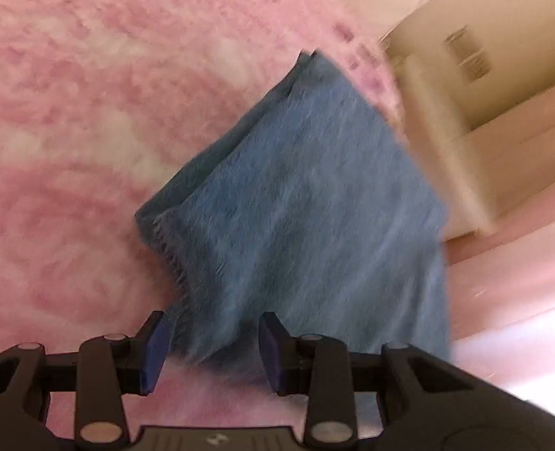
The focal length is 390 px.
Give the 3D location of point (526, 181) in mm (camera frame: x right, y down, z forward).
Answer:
(698, -119, 933)

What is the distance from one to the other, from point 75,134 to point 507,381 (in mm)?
978

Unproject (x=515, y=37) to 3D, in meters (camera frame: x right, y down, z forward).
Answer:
(0.691, -0.515, 0.868)

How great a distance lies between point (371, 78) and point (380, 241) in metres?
0.386

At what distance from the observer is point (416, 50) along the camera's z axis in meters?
0.962

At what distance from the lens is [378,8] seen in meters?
0.694

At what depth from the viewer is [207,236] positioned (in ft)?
0.540

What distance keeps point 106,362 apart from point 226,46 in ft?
1.079

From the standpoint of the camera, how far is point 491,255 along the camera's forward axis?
0.850 meters

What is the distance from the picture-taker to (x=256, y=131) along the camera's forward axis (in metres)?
0.198

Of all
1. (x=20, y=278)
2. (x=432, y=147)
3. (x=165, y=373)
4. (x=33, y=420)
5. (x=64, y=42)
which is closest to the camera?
(x=33, y=420)

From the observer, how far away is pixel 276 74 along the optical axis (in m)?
0.379

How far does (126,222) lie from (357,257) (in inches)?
5.62

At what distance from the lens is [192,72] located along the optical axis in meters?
0.296

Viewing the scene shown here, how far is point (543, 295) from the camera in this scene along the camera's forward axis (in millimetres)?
748

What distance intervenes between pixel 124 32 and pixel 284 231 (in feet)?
0.661

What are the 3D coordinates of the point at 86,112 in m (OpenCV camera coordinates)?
(-0.116, -0.071, 0.215)

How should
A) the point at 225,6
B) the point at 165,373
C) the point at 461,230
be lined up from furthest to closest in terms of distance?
the point at 461,230 > the point at 225,6 > the point at 165,373

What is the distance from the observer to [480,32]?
0.883 metres

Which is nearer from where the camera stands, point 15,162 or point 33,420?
point 33,420

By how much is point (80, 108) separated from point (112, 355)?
18.2 cm

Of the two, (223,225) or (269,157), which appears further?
(269,157)

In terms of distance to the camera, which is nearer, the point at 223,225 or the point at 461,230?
the point at 223,225
